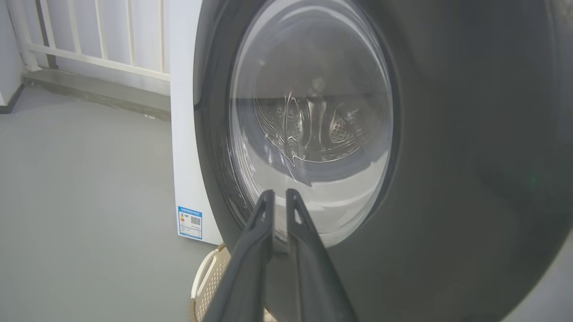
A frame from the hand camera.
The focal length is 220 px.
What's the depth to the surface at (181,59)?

38.4 cm

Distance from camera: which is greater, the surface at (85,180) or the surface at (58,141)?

The surface at (58,141)

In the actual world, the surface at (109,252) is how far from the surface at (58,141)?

64.6 cm

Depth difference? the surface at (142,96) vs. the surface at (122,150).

34.1 cm

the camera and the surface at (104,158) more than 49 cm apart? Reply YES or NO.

YES

